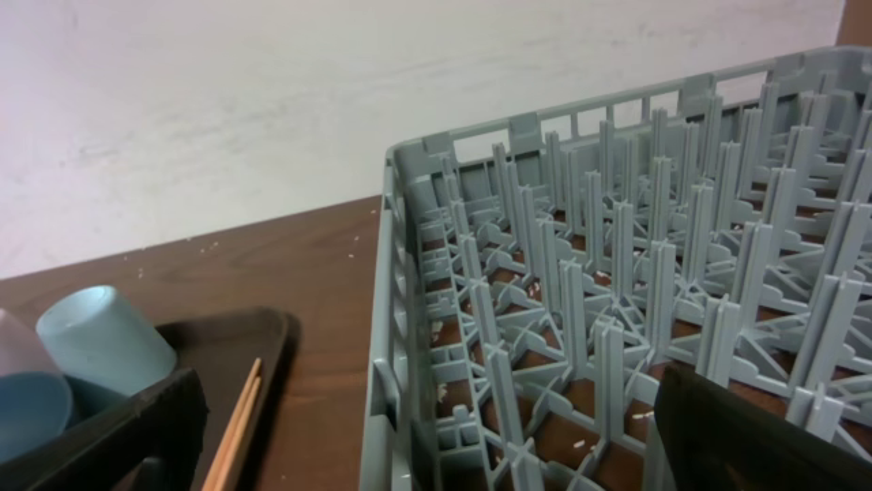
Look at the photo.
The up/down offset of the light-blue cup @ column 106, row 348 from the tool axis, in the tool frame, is 142 millimeters down.
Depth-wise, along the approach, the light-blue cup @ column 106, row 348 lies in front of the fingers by 200 millimeters.
